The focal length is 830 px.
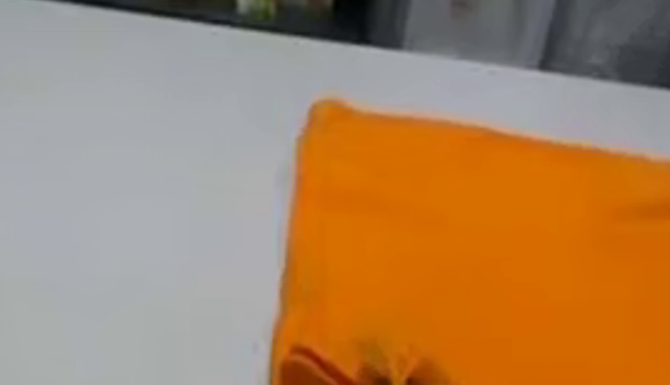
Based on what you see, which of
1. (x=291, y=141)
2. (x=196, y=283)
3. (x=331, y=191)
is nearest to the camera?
(x=196, y=283)

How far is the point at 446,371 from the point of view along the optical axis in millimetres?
354

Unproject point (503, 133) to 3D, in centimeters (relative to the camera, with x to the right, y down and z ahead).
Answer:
(11.9, -4.1, 57.8)

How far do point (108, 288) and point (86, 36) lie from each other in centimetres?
32.8

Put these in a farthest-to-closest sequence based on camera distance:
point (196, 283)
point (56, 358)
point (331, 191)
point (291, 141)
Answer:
point (291, 141) > point (331, 191) > point (196, 283) > point (56, 358)

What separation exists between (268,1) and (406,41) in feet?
1.090

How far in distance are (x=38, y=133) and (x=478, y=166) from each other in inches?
10.70

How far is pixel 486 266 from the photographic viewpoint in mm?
435

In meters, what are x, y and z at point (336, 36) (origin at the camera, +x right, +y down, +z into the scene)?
(0.004, -0.336, 1.791)

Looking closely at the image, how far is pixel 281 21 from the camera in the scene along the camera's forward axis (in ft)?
5.894

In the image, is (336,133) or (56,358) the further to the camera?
(336,133)

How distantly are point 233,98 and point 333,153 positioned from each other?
0.342 ft

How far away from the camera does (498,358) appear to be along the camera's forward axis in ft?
1.207

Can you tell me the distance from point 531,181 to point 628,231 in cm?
6.9

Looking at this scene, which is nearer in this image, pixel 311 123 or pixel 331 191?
pixel 331 191

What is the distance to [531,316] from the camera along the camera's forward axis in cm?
40.1

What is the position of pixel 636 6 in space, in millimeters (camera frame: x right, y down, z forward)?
(743, -457, 2019)

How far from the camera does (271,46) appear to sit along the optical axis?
2.254 ft

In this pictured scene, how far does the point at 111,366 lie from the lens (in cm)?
33.4

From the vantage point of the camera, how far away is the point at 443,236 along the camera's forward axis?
0.457 metres

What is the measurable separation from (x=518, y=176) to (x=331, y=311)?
0.198 m

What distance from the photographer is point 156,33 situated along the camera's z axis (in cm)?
67.2
